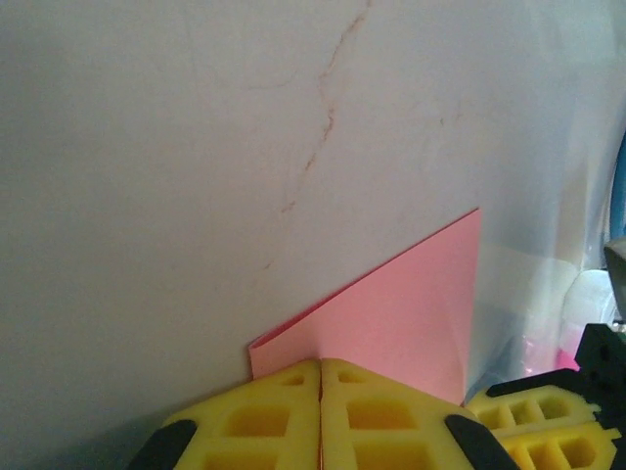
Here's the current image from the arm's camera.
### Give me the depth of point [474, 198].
About 0.131 metres.

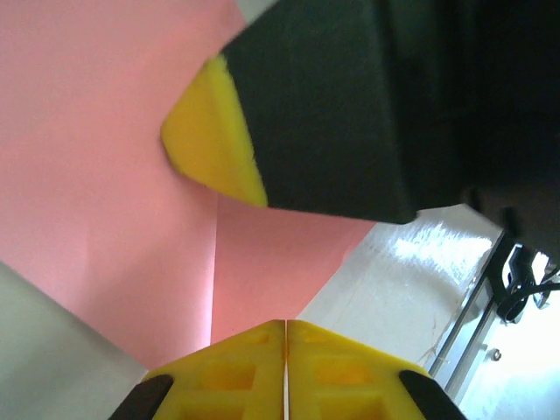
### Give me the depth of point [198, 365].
About 0.068 metres.

